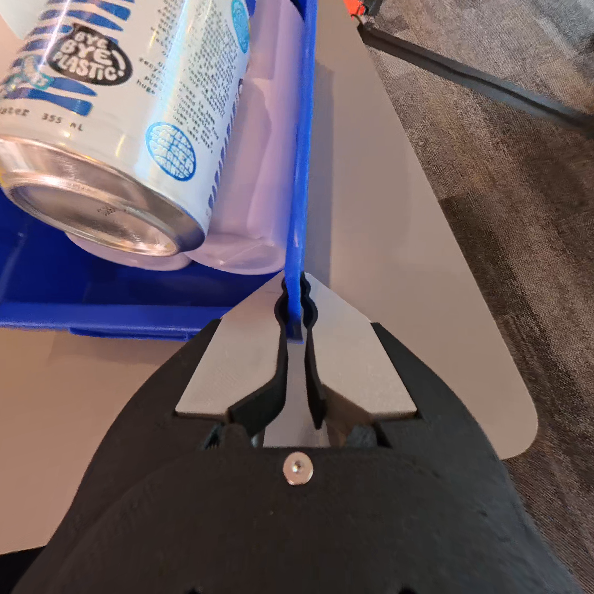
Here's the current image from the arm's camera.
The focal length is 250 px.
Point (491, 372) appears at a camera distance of 15.1 centimetres.
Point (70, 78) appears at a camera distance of 7.8 centimetres.
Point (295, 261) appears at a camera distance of 10.4 centimetres.
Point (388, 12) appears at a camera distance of 134.2 centimetres.
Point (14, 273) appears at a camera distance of 16.7 centimetres.
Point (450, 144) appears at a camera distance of 105.9 centimetres.
